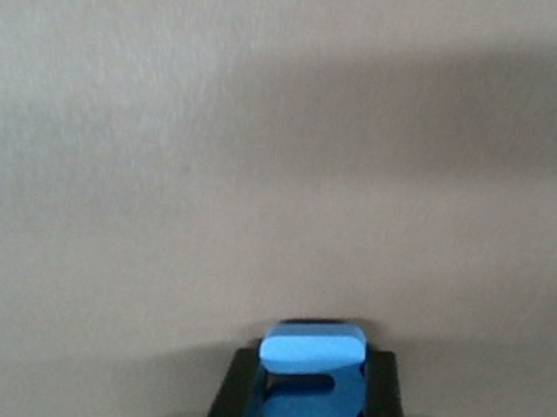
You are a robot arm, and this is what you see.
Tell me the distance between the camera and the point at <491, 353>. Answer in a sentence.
Its depth is about 6.2 inches.
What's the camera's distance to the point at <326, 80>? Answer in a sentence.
I'd say 5.9 inches.
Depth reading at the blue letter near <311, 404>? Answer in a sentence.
Its depth is about 6.0 inches.
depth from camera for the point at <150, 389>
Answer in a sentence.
The camera is 6.7 inches from the point at <150, 389>.
